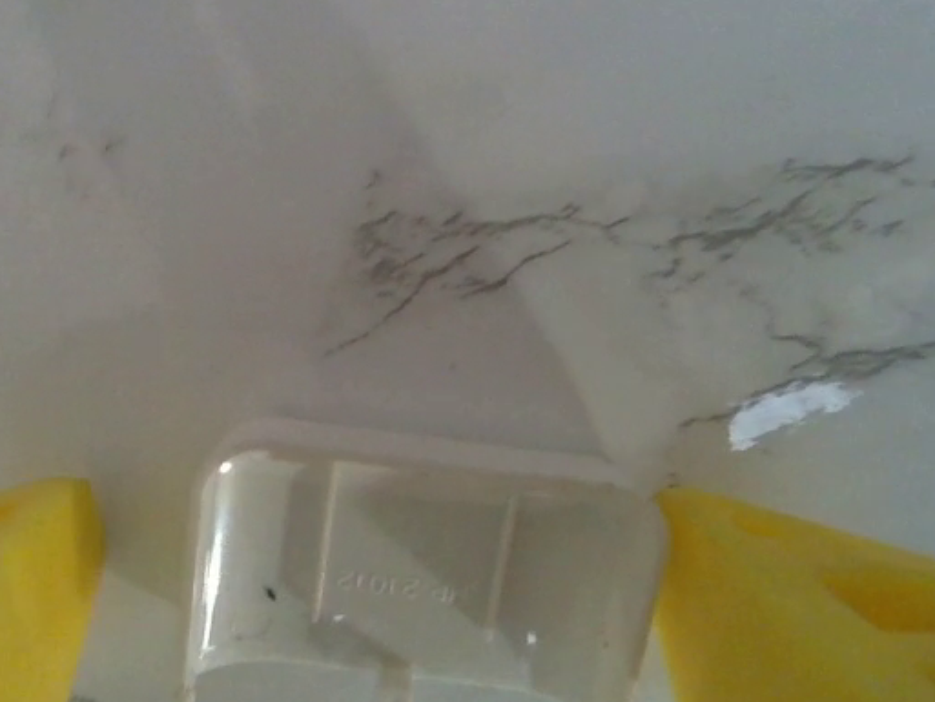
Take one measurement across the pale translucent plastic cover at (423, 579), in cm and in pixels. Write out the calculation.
Real size ≈ 5.9 cm
Edge pixels: (196, 561), (650, 598)
Size in pixels = √((650 − 196)² + (598 − 561)²) = 456 px
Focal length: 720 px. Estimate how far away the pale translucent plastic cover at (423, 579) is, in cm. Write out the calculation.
Distance = focal length × real size ÷ size in pixels = 720 × 5.9 ÷ 456 = 9.3 cm
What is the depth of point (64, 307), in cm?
8.9
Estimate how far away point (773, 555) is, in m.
0.072
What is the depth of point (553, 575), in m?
0.095
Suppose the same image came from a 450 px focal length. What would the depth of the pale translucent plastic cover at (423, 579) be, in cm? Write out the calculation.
Distance = focal length × real size ÷ size in pixels = 450 × 5.9 ÷ 456 = 5.8 cm
